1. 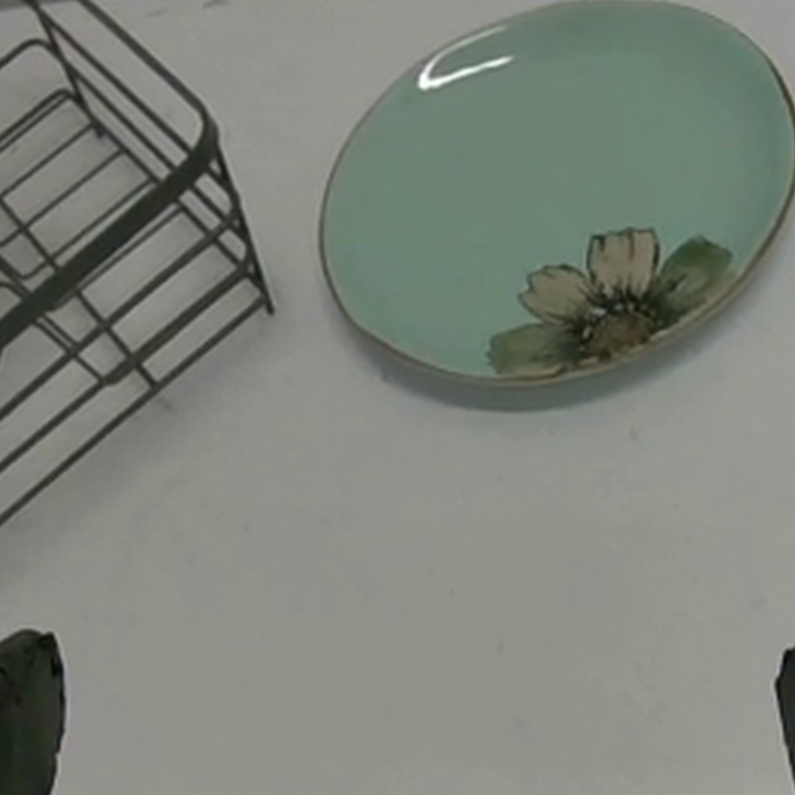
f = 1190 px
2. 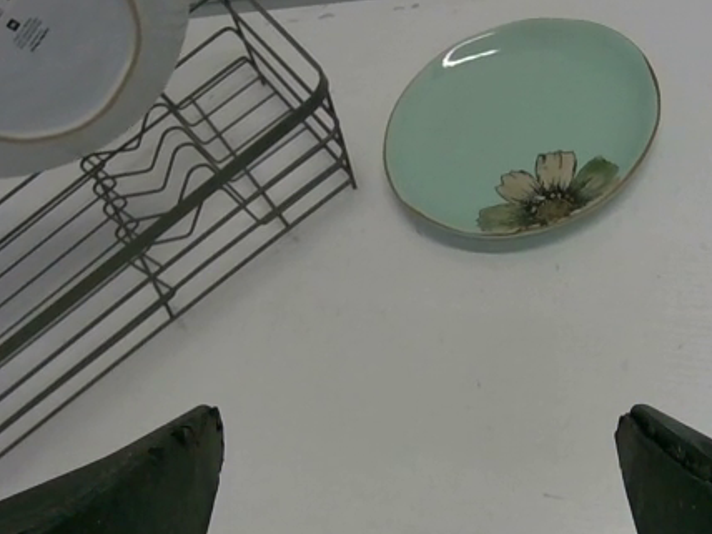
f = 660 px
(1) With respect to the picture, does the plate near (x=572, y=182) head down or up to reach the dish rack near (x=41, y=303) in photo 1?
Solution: down
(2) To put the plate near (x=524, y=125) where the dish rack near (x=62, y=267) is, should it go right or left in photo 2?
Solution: left
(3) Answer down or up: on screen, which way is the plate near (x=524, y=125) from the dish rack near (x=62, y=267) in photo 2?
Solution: up
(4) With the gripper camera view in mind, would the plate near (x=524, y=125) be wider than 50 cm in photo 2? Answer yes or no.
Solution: no
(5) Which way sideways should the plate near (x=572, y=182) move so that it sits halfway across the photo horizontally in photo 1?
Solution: left
